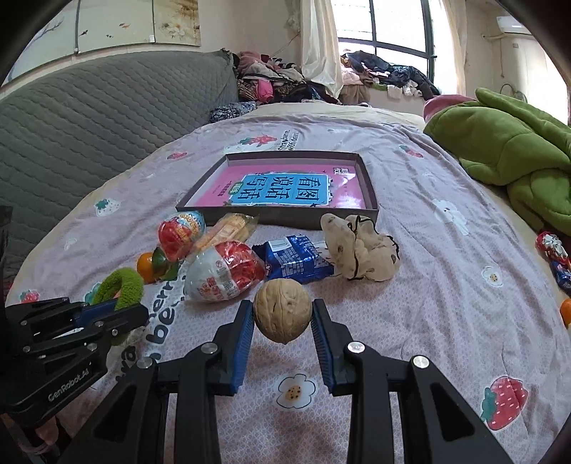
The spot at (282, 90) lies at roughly 154 centimeters from the camera.
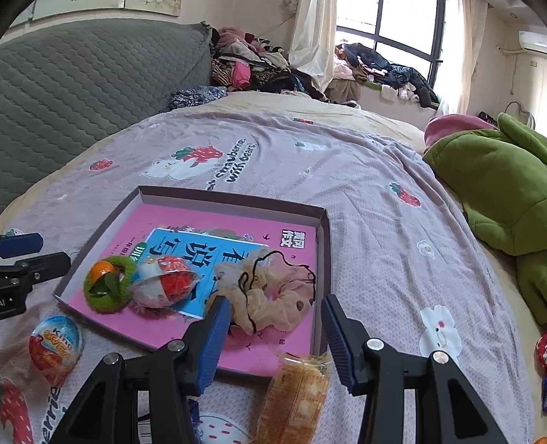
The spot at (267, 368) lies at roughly 17 centimeters from the camera.
